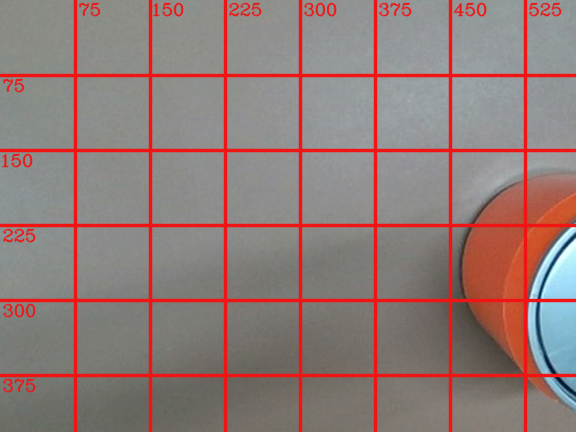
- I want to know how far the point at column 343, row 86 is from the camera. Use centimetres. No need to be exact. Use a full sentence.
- Relative to the camera, the point at column 343, row 86 sits at a depth of 59 centimeters.
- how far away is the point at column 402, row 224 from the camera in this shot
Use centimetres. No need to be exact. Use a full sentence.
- The range from the camera to the point at column 402, row 224 is 59 centimeters.
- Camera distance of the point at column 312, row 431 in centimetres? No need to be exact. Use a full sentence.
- In this image, the depth of the point at column 312, row 431 is roughly 62 centimeters.
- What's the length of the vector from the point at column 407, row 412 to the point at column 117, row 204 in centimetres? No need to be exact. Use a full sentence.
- The direct distance between the point at column 407, row 412 and the point at column 117, row 204 works out to 36 centimeters.
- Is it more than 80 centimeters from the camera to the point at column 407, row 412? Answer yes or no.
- No
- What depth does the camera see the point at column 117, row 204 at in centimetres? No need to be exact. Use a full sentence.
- The depth of the point at column 117, row 204 is 62 centimeters.
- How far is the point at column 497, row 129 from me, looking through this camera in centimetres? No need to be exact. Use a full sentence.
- The estimated depth of the point at column 497, row 129 from the camera is 58 centimeters.
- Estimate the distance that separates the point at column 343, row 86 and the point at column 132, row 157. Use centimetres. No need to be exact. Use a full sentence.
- The actual distance between the point at column 343, row 86 and the point at column 132, row 157 is close to 22 centimeters.
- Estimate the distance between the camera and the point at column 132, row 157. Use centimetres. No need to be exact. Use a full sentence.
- The camera sees the point at column 132, row 157 at a depth of 61 centimeters.
